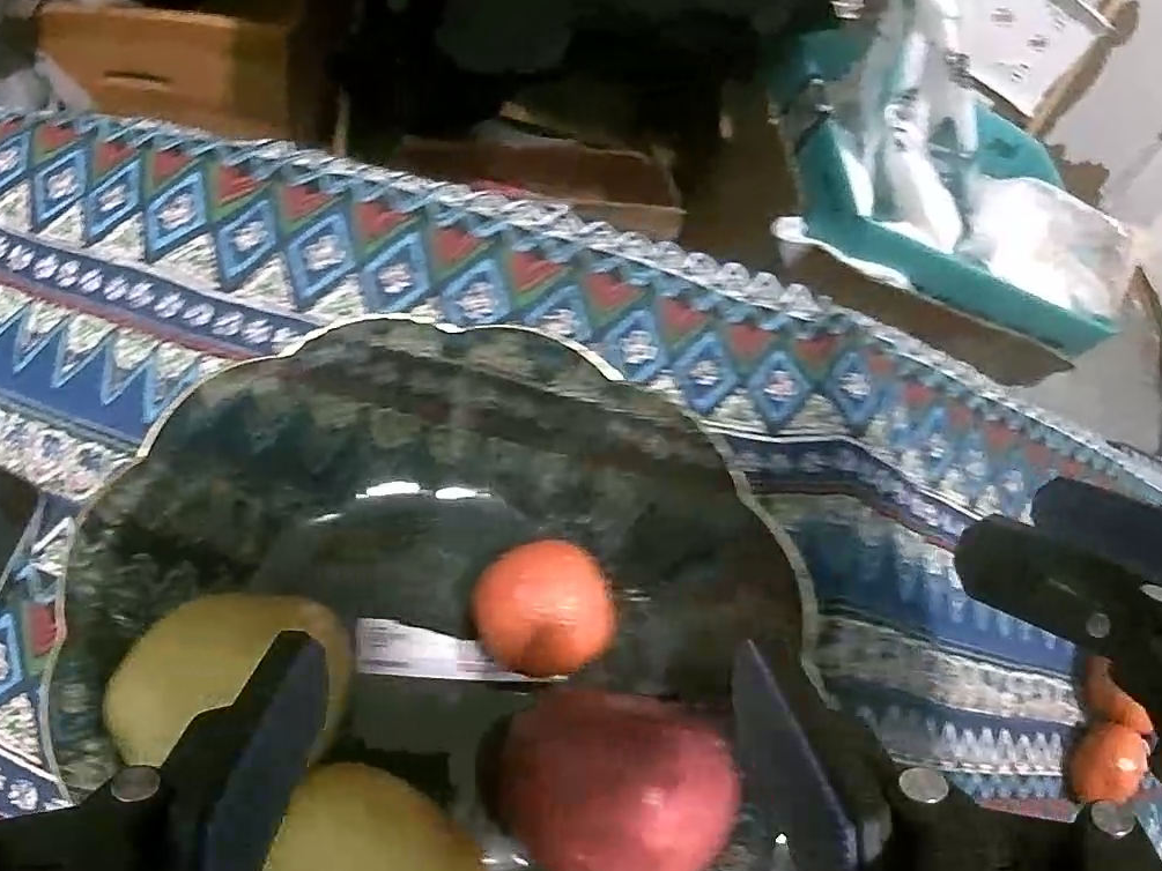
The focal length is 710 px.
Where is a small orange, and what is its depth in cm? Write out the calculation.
Position in the image: (542, 605)
Edges: (477, 634), (610, 585)
Span in pixels = √((610 − 477)² + (634 − 585)²) = 142 px
Actual span ≈ 4.6 cm
Depth = focal length × actual span ÷ span in pixels = 710 × 4.6 ÷ 142 = 23.0 cm
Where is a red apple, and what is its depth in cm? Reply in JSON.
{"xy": [619, 791], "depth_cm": 17.5}
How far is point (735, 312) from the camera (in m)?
0.328
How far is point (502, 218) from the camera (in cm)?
31.2
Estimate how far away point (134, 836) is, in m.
0.063
